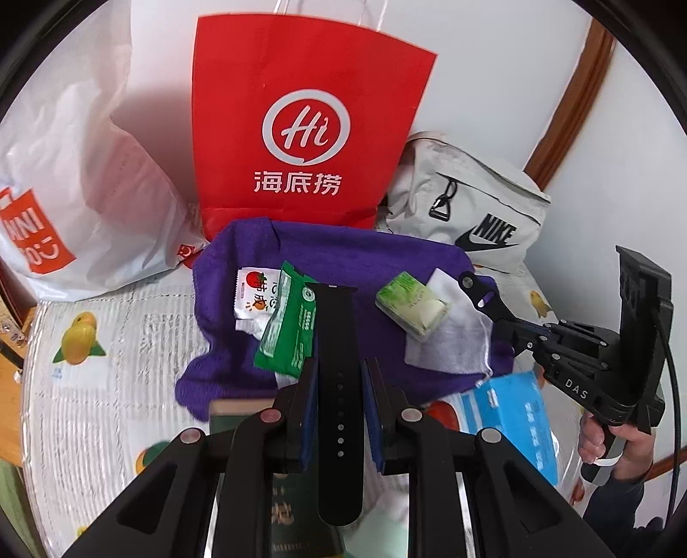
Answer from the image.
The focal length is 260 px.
Which is closer: the point at (365, 388), the point at (205, 331)?
=> point at (365, 388)
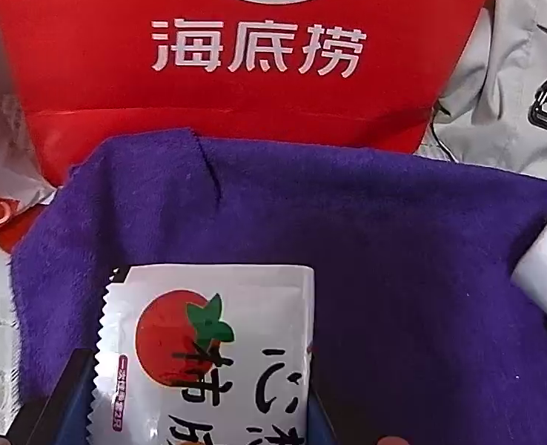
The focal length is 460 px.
Which is closer: the point at (36, 37), the point at (197, 159)?
=> point at (36, 37)
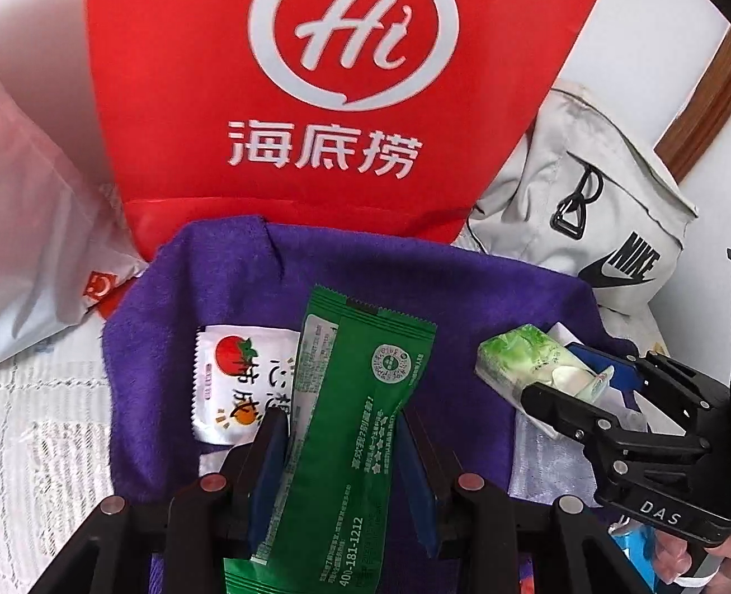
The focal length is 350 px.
Which is closer: the point at (607, 221), the point at (88, 353)?
=> point at (88, 353)
